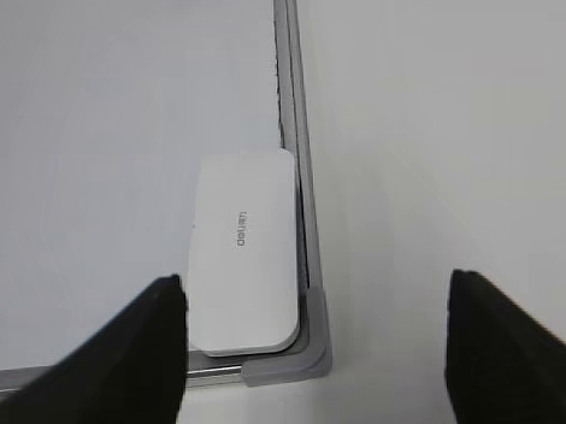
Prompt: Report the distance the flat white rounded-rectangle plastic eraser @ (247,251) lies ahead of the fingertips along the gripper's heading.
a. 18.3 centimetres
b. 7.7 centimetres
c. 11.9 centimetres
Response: a.

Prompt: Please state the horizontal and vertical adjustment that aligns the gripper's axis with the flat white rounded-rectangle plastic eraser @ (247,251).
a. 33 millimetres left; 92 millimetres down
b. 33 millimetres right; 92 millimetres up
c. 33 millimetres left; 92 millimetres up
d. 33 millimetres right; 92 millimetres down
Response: a.

